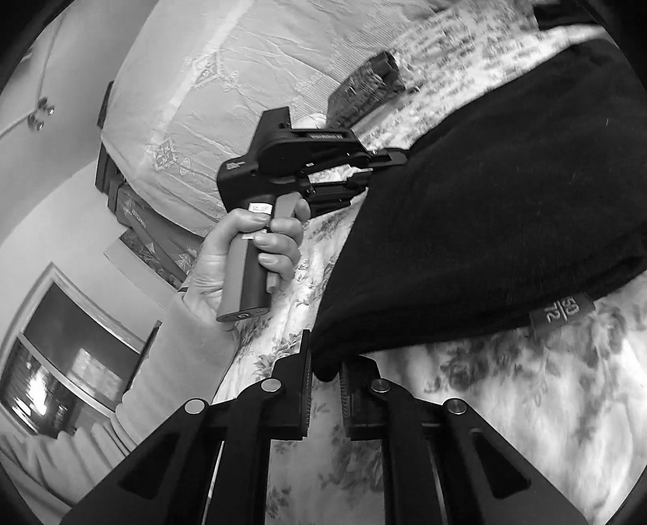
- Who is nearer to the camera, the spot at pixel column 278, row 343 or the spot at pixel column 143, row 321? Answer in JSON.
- {"answer": "spot at pixel column 278, row 343"}
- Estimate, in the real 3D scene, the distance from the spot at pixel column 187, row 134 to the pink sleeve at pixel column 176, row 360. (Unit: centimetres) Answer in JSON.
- {"answer_cm": 102.9}
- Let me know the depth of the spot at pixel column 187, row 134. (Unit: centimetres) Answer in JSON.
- {"answer_cm": 82.4}
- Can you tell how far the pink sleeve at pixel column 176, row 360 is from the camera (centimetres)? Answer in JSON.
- {"answer_cm": 20.8}
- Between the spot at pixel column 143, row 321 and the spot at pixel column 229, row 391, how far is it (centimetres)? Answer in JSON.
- {"answer_cm": 168.5}
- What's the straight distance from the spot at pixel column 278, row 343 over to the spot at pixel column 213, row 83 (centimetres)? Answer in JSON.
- {"answer_cm": 101.9}
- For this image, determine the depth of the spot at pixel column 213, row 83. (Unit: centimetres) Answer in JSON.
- {"answer_cm": 68.3}
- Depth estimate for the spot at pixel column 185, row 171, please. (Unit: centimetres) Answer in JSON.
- {"answer_cm": 94.7}
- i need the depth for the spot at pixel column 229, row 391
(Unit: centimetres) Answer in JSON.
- {"answer_cm": 21.4}
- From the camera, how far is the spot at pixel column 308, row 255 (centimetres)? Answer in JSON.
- {"answer_cm": 29.2}
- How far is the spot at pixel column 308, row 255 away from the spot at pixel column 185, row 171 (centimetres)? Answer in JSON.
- {"answer_cm": 101.7}
